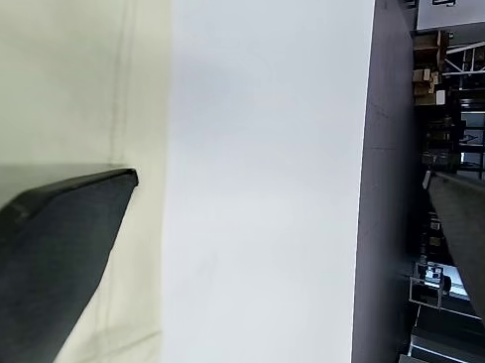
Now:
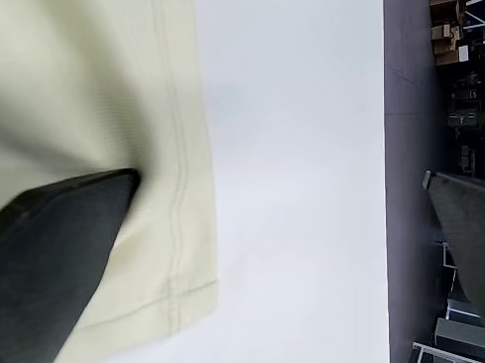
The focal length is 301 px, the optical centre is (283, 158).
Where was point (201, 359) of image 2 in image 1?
out of view
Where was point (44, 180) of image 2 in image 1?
on the gripper
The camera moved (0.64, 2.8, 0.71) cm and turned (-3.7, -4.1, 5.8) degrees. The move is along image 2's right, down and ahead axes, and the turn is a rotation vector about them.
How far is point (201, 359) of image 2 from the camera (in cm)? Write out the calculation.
In image 1: out of view, so can't triangulate
Depth by eye ≈ 12.4 cm
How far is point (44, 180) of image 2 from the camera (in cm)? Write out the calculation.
In image 1: it moves with the camera, so can't triangulate
Depth by eye ≈ 7.1 cm
